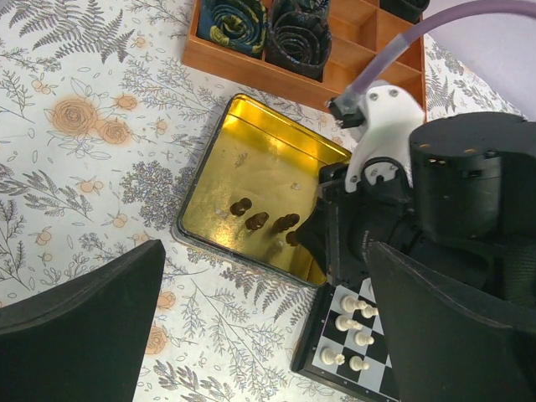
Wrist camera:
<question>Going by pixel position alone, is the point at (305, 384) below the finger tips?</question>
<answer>Yes.</answer>
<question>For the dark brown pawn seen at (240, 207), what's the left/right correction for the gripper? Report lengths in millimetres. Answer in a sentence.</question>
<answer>In the left-right direction, the dark brown pawn seen at (240, 207) is displaced from the claw by 33 millimetres to the left.</answer>
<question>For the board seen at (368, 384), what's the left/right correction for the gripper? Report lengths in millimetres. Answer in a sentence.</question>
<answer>In the left-right direction, the board seen at (368, 384) is displaced from the claw by 114 millimetres to the right.</answer>
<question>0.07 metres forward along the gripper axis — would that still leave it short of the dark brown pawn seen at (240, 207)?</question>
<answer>yes</answer>
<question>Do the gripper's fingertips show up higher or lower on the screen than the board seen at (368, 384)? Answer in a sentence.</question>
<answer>The gripper's fingertips are higher in the shot.</answer>
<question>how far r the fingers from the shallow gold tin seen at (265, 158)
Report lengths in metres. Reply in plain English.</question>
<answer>Straight-line range from the fingertips to the shallow gold tin seen at (265, 158): 0.307 metres.</answer>
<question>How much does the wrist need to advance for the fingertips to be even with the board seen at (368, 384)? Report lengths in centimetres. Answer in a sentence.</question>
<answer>To be level with the board seen at (368, 384), the gripper must still advance 2.6 centimetres.</answer>
